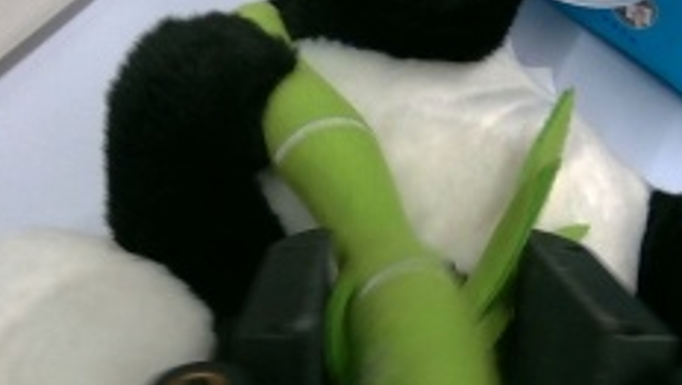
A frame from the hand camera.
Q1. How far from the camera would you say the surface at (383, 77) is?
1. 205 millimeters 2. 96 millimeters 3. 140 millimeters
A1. 3

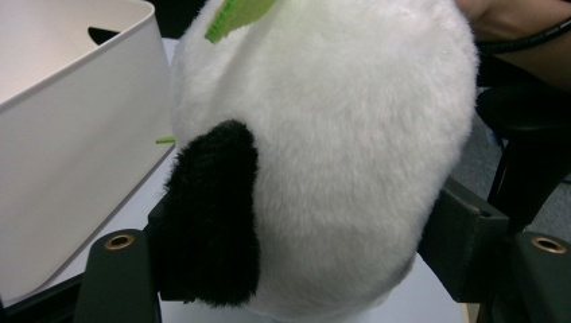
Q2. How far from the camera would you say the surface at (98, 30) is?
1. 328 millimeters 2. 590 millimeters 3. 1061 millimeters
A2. 1

